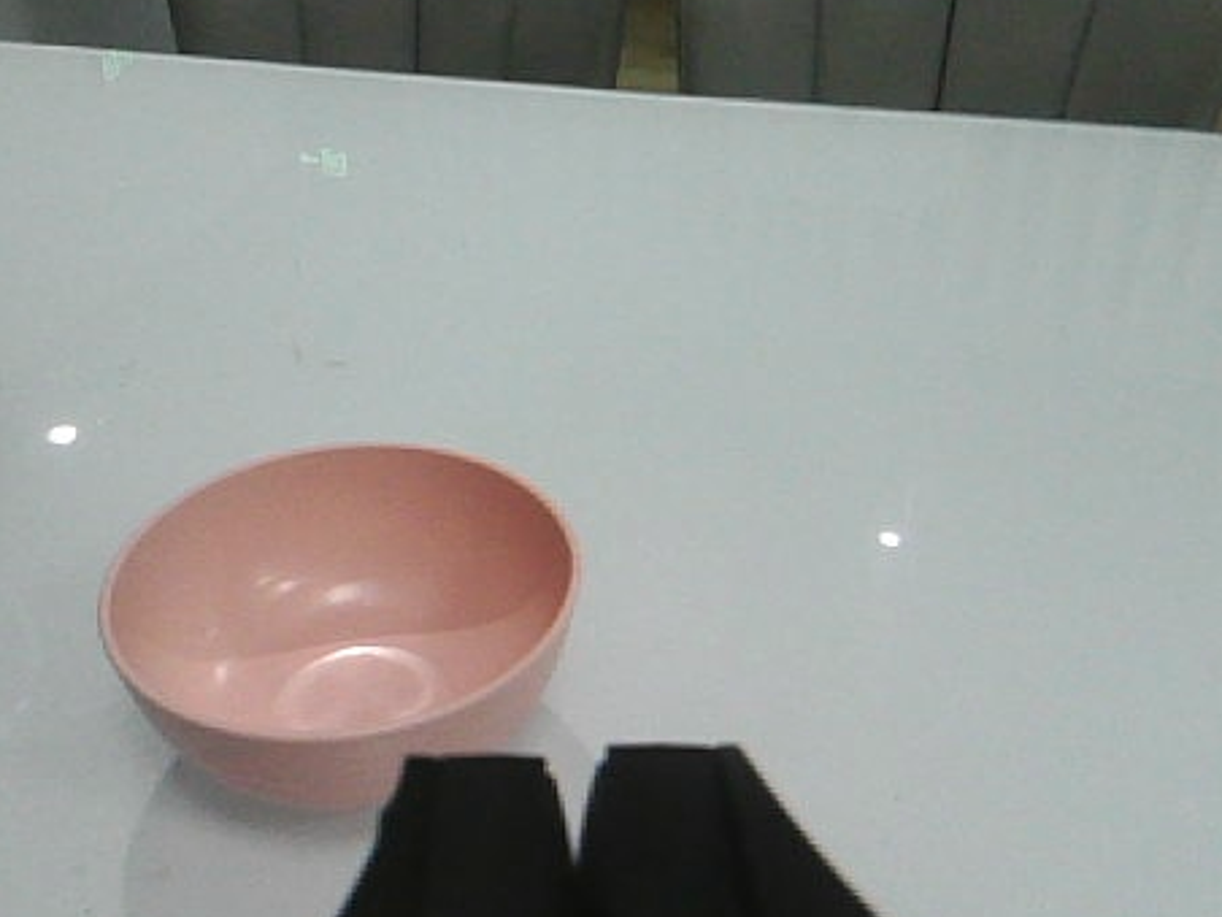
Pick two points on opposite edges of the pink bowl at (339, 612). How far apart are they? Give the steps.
True span ≈ 13.2 cm
Opposite edges: (146, 710), (558, 518)
Span in pixels = sqrt((558 - 146)^2 + (710 - 518)^2) = 455 px
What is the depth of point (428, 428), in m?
0.560
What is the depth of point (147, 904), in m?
0.361
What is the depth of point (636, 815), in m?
0.099
